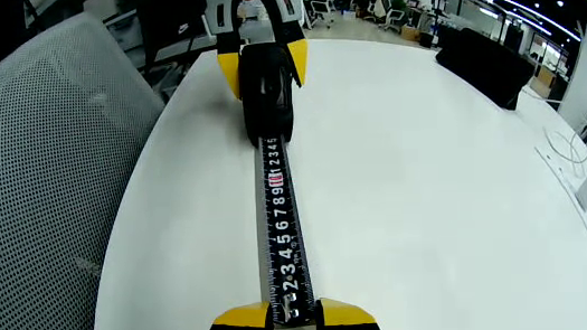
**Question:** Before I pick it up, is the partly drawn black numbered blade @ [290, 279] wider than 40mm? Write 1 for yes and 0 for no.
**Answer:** 0

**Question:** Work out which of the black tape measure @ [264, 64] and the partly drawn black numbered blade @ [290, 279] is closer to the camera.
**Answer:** the partly drawn black numbered blade

